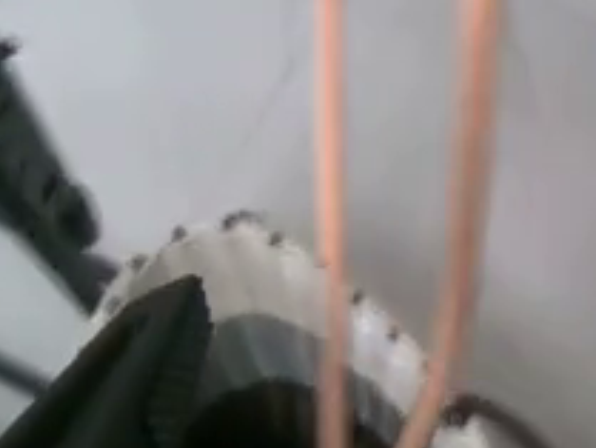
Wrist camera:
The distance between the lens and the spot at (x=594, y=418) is 1075 mm.
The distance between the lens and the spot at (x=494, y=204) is 1148 mm.
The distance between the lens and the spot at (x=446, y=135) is 1172 mm.
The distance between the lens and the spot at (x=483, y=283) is 1116 mm.
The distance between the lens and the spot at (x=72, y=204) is 578 mm.
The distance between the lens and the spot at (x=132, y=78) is 1174 mm.
